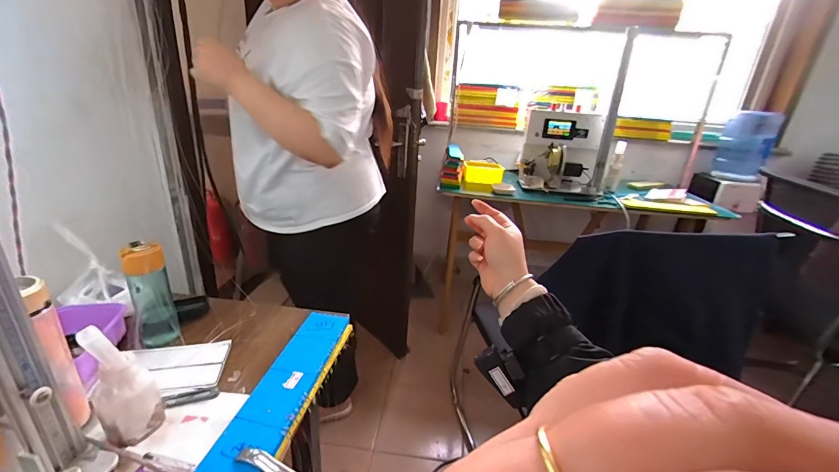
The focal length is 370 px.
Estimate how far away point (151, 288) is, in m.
0.636
